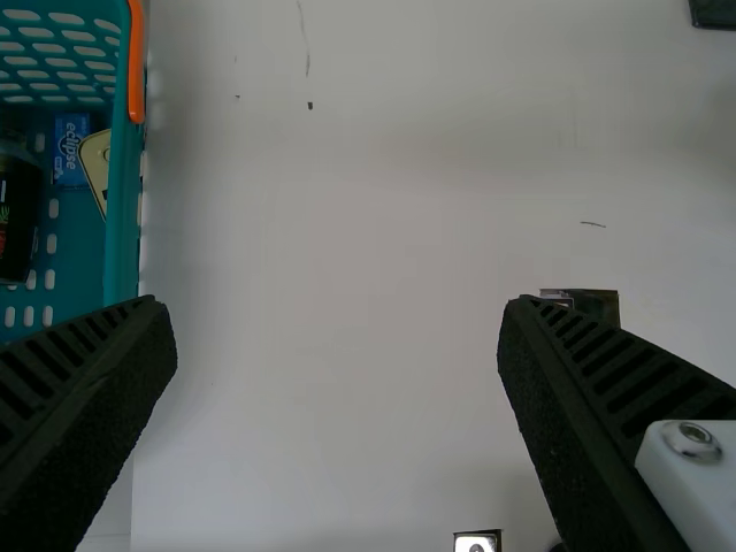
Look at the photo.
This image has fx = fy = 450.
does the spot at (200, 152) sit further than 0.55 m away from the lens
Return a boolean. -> False
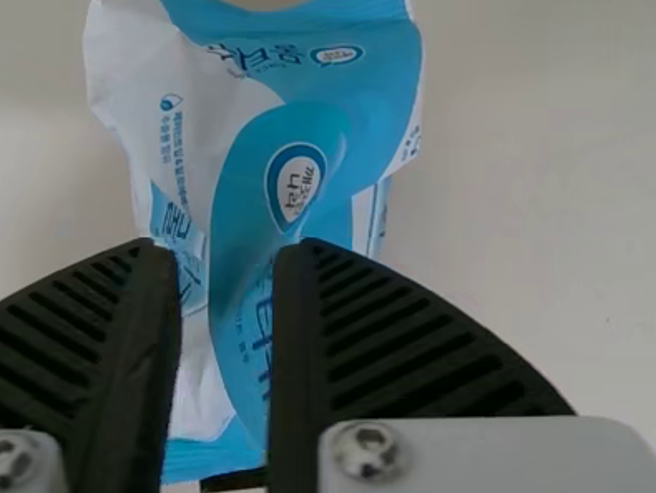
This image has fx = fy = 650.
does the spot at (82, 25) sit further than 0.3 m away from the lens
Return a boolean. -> False
